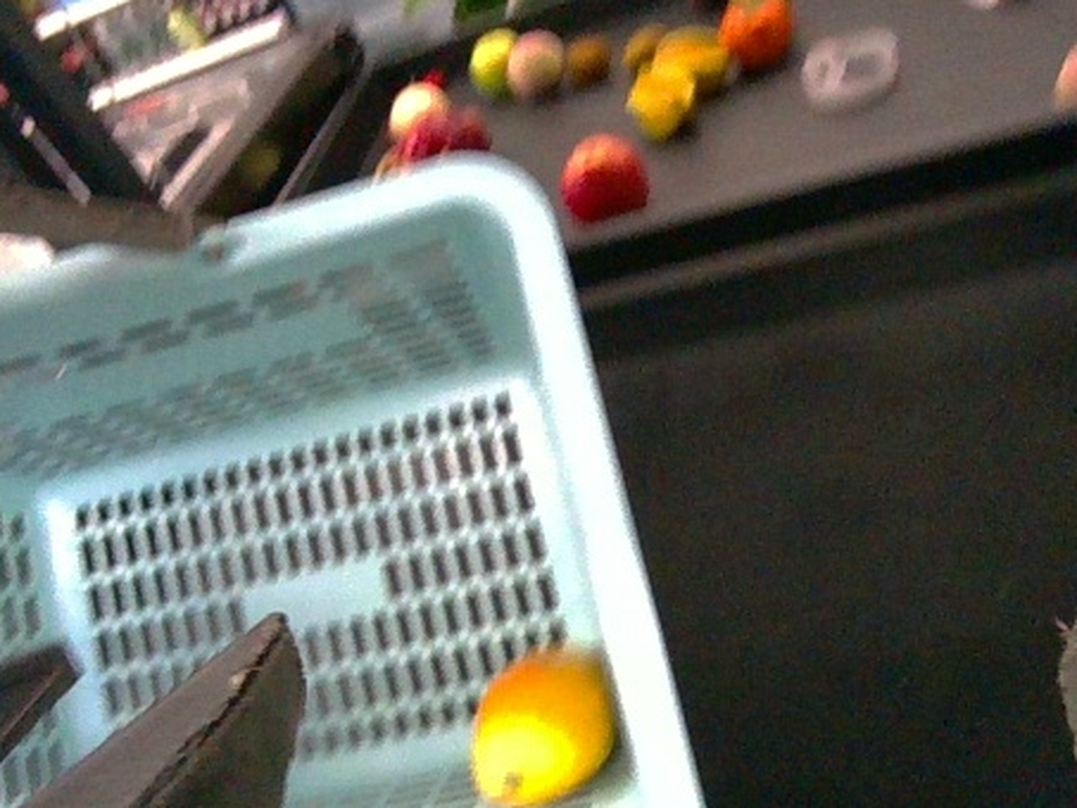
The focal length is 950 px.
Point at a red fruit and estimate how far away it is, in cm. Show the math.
Pixel: (607, 181)
Edges: (562, 188), (642, 165)
Size in the image = √((642 - 562)² + (188 - 165)²) = 83 px
Real size ≈ 8.7 cm
Distance from the camera = focal length × real size / size in the image = 950 × 8.7 / 83 = 99.6 cm
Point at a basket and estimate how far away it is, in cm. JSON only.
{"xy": [326, 414], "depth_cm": 54.2}
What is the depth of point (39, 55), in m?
0.800
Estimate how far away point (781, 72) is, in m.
1.120
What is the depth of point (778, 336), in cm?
79.6
